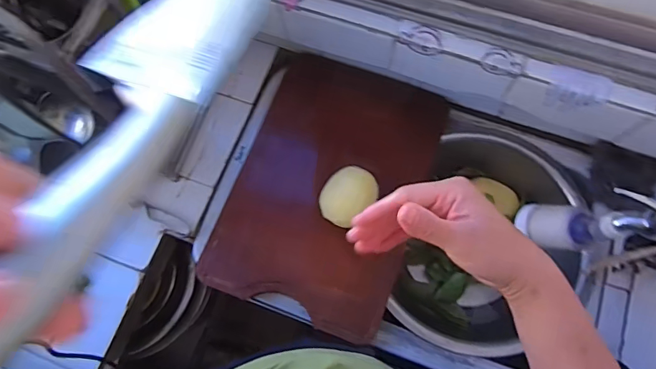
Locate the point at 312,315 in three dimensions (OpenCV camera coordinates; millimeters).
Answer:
(-21, 176, 636)

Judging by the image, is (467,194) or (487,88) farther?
(487,88)

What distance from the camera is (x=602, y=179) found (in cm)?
69.5

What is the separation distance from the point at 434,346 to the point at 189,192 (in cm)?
41.6

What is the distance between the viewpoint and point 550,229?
534 mm

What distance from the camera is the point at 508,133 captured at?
29.40 inches

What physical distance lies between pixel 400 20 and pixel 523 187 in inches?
14.04

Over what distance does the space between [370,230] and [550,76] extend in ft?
1.085

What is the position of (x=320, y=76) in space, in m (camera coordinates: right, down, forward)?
(-0.011, -0.167, 0.729)

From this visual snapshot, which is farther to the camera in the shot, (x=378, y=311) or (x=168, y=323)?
(x=168, y=323)

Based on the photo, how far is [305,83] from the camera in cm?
72.9

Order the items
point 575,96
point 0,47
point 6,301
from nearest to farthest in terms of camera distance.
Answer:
point 6,301 < point 0,47 < point 575,96

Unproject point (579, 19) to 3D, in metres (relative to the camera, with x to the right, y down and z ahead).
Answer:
(0.256, -0.168, 0.481)

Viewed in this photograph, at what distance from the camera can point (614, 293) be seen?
0.659 metres

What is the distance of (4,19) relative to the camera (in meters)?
0.383

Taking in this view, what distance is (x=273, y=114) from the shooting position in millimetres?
719

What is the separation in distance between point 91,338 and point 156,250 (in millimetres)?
141

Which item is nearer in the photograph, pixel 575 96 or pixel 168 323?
pixel 575 96

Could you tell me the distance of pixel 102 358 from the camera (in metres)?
0.636

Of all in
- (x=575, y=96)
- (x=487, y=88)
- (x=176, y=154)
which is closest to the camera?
(x=575, y=96)

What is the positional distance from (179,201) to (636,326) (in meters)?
0.654

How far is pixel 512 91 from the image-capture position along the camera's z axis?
1.924ft

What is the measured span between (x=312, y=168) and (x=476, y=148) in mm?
278
